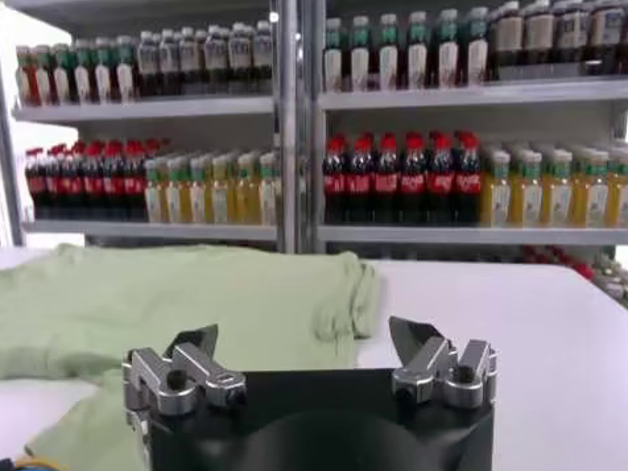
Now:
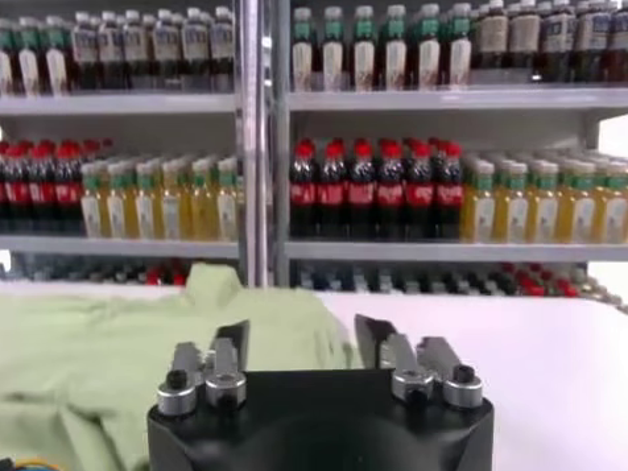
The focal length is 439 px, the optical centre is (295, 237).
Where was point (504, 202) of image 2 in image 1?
[520, 189]
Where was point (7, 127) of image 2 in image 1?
[82, 130]
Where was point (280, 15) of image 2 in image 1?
[316, 25]
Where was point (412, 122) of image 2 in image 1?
[439, 116]
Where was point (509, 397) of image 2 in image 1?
[454, 321]
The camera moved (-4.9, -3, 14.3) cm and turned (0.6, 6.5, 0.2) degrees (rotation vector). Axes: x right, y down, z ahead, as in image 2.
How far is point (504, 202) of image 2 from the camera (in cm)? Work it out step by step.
In image 1: (520, 189)
Lens distortion: small
Corrected for the turn = (520, 189) rotated by (-0.6, -6.5, -0.2) degrees = (460, 195)
Shift in x = 460 - 504 = -44 px
Pixels from centre = 460 - 295 = 165 px
Depth = (focal length * move right - pixels from centre * move ahead) / shift = (439 * (-4.9) - 165 * 14.3) / (-44) = (-2151.1 - 2359.5) / (-44) = -4510.6 / (-44) = 102.5 cm
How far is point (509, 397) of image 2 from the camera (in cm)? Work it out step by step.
In image 1: (454, 321)
Lens distortion: small
Corrected for the turn = (454, 321) rotated by (-0.6, -6.5, -0.2) degrees = (400, 322)
Shift in x = 400 - 509 = -109 px
Pixels from centre = 400 - 295 = 105 px
Depth = (focal length * move right - pixels from centre * move ahead) / shift = (439 * (-4.9) - 105 * 14.3) / (-109) = (-2151.1 - 1501.5) / (-109) = -3652.6 / (-109) = 33.5 cm
